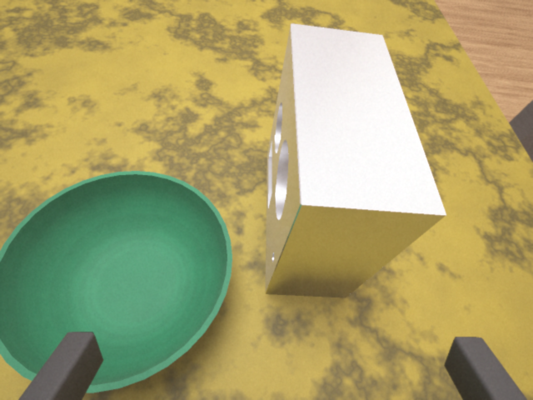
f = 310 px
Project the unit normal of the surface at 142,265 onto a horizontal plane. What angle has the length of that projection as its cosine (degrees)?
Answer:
90 degrees
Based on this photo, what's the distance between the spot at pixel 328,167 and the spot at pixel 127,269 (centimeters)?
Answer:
16 cm
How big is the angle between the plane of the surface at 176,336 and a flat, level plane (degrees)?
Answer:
51 degrees
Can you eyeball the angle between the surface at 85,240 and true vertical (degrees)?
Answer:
42 degrees
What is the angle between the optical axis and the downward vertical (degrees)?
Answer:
34 degrees
